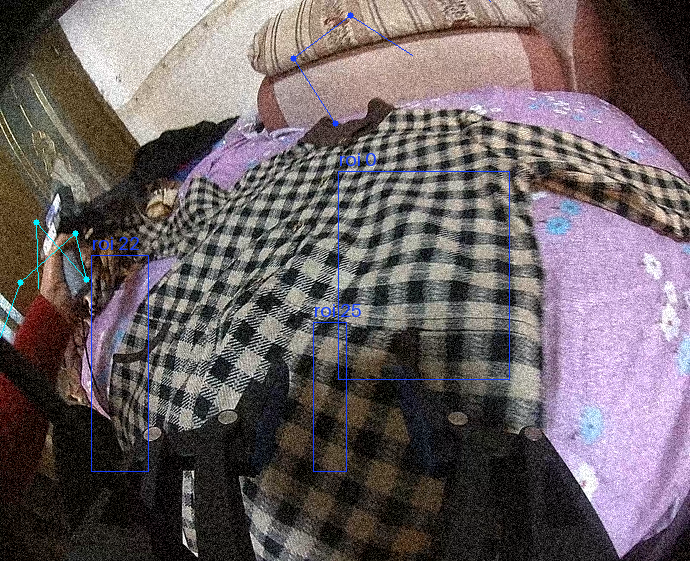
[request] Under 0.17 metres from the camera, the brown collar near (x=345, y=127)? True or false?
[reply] false
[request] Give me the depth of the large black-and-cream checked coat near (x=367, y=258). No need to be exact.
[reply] 0.21 metres from the camera.
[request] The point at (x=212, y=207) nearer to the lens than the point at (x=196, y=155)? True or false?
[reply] true
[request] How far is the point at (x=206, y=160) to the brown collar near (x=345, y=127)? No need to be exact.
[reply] That's roughly 0.48 metres.
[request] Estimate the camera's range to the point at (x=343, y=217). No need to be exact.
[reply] Looks like 0.25 metres.
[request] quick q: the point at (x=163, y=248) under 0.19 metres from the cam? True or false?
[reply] false
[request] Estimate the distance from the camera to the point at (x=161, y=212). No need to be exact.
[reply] 0.55 metres, roughly.
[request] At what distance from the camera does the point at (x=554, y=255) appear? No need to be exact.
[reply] Approximately 0.14 metres.
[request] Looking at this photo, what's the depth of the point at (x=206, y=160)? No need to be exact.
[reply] 0.63 metres, roughly.
